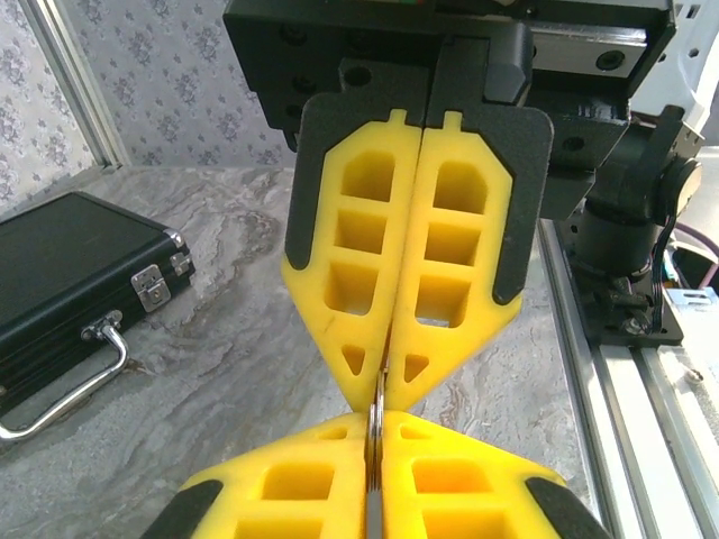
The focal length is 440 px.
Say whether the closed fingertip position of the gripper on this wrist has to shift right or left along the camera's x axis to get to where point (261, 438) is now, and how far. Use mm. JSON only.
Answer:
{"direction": "left", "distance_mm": 73}

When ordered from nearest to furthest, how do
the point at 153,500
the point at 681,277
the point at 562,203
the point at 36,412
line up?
the point at 562,203, the point at 153,500, the point at 36,412, the point at 681,277

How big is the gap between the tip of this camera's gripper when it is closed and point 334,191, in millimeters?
52

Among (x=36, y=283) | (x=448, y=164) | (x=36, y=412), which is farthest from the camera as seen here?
(x=36, y=283)

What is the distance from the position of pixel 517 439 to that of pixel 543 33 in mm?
257

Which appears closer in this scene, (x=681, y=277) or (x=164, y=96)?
(x=681, y=277)

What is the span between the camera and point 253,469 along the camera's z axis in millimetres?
68

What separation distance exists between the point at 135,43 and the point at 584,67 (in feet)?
2.569

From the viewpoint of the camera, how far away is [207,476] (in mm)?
66

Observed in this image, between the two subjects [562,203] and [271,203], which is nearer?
[562,203]

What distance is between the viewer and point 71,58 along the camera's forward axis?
0.708 metres

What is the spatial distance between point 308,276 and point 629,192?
0.315m

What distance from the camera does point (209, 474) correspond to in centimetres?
6.6

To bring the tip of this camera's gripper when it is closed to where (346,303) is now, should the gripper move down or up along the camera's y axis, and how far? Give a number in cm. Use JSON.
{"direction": "up", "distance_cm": 2.7}

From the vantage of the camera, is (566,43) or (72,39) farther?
(72,39)

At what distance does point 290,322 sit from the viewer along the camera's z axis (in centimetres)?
39.5

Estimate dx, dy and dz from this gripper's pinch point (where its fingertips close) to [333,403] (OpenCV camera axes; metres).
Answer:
(-0.025, 0.063, 0.230)

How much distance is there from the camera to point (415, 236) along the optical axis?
9.0cm

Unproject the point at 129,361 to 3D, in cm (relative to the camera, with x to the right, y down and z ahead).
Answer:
(-20.0, 7.7, 37.3)

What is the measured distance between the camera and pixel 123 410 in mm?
333

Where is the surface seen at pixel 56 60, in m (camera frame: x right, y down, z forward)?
(-0.496, -0.338, 0.701)

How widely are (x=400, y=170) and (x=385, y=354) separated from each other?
38 mm

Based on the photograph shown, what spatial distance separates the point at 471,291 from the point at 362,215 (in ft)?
0.091

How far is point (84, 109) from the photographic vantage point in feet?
2.454

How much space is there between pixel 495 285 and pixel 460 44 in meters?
0.051

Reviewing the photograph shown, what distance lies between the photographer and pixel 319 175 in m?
0.095

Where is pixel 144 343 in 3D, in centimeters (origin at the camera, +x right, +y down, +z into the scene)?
(-19.6, 6.5, 38.9)
